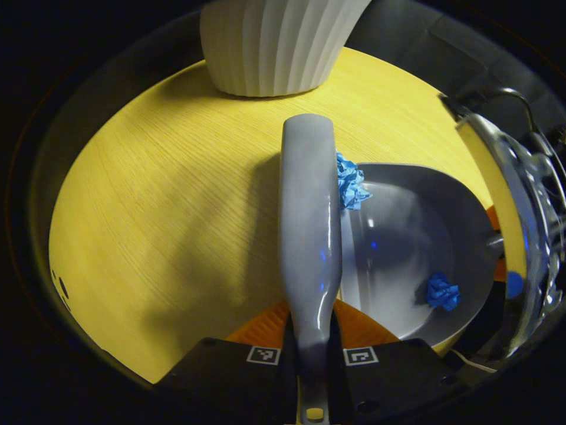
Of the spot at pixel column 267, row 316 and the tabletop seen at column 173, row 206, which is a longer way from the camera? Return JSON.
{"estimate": "tabletop seen at column 173, row 206"}
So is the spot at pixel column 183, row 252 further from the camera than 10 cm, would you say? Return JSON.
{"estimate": true}
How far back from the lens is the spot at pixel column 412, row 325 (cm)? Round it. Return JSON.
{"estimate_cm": 14}
